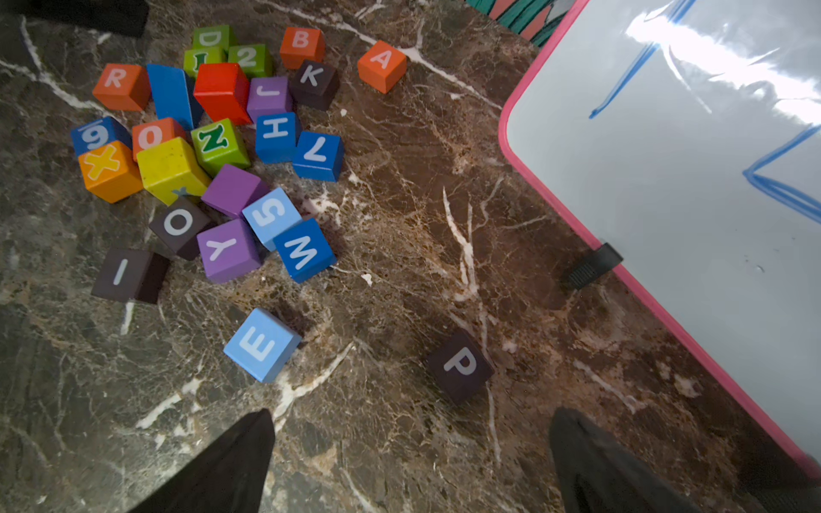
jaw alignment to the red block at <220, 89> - left by 14 centimetres / up by 10 centimetres
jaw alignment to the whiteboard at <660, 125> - right by 13 centimetres / up by 8 centimetres
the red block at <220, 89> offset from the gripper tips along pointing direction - 17 centimetres
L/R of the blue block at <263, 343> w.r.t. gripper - left
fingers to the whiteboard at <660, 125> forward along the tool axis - 10 centimetres
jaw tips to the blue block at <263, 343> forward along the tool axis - 7 centimetres
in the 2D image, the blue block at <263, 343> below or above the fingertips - above
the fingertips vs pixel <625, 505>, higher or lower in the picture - higher
